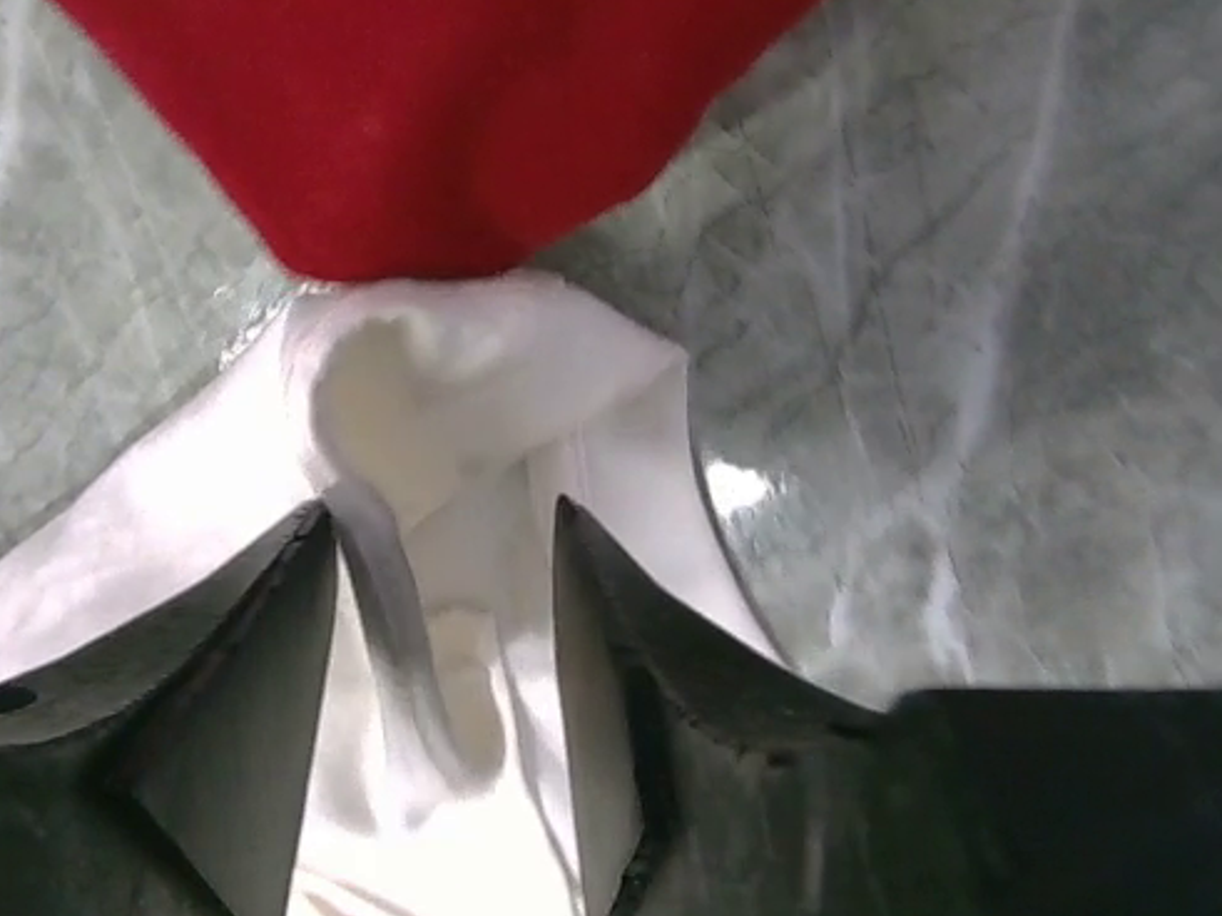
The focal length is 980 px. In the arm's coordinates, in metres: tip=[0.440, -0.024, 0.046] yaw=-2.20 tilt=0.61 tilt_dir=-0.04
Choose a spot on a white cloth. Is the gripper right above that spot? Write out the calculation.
White cloth: at (441, 409)
Where the gripper would land: (474, 488)
Error right in the picture ≈ -0.003 m
Error up in the picture ≈ 0.016 m
Picture right, in the arm's axes = (cos(yaw), sin(yaw)) = (cos(-2.20), sin(-2.20)) = (-0.589, -0.808)
Picture up, in the arm's axes = (-sin(yaw), cos(yaw)) = (0.808, -0.589)
Move = error right × picture right + error up × picture up = -0.003 × (-0.589, -0.808) + 0.016 × (0.808, -0.589) = (0.015, -0.007) m
Target = tip + move = (0.440, -0.024) + (0.015, -0.007) = (0.455, -0.031) m
Length of the move = √(0.015² + (-0.007)²) = 0.017 m
Lined up (within 0.02 m)? 0.017 < 0.02, so yes
